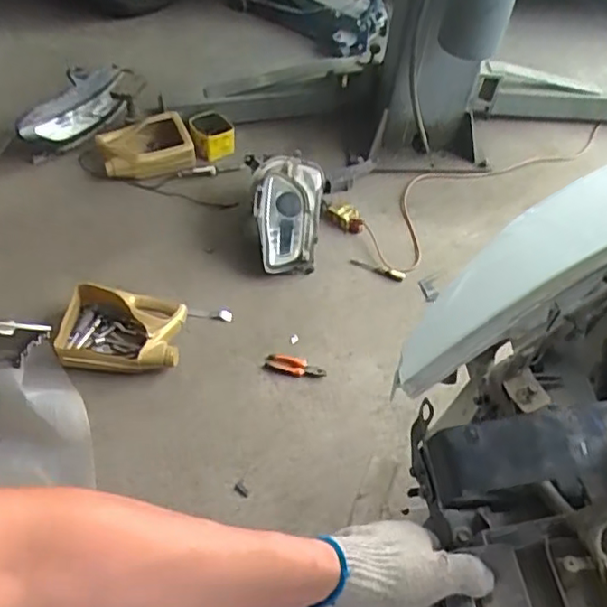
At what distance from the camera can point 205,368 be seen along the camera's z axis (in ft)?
5.255

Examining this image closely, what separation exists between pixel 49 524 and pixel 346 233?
1.606m

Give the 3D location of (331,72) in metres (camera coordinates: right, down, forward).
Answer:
(0.096, -0.805, 2.177)

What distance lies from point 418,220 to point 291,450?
872mm

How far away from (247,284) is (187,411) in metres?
0.395

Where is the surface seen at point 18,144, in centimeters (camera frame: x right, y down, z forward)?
(-92.8, -51.9, 203.3)

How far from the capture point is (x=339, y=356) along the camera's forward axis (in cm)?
159.3

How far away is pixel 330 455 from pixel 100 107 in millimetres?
1499

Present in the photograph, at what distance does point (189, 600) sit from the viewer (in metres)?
0.363

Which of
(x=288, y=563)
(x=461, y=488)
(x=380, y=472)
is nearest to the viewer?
(x=288, y=563)

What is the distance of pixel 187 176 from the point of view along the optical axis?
80.95 inches

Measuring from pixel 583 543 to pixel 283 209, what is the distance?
1.400 metres

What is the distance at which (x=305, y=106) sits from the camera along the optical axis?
2.230m

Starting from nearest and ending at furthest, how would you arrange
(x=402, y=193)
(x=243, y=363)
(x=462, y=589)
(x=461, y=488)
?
(x=462, y=589) → (x=461, y=488) → (x=243, y=363) → (x=402, y=193)

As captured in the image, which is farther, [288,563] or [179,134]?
[179,134]

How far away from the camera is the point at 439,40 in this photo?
5.843 ft

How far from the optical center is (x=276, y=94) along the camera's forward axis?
86.74 inches

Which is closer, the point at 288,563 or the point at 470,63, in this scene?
the point at 288,563

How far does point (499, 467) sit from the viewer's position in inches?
20.02

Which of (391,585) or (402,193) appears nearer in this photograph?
(391,585)

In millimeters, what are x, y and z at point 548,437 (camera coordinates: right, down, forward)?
(205, 112, 520)

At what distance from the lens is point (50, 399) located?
4.926 ft

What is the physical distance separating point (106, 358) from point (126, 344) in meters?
0.088
